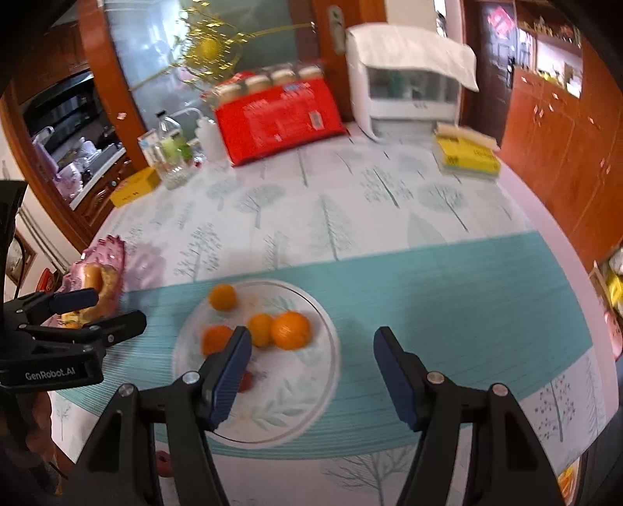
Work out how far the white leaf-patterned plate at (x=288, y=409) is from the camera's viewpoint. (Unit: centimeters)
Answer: 20.3 centimetres or so.
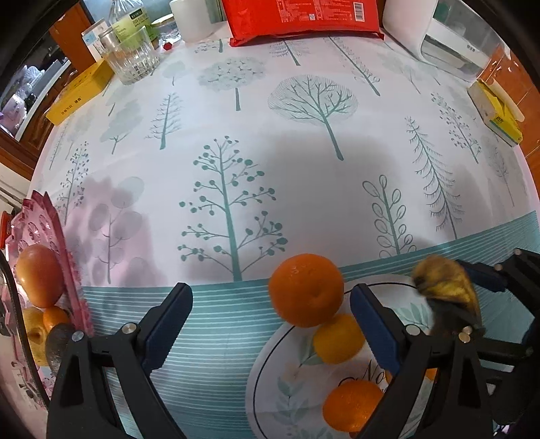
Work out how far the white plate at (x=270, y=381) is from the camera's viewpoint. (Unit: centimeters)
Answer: 12.4 centimetres or so.
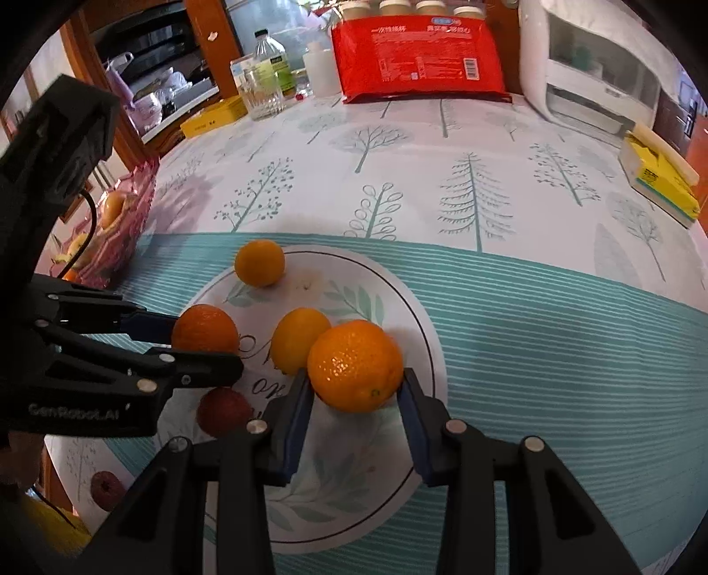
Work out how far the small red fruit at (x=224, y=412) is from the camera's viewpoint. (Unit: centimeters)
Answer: 11.5 centimetres or so.
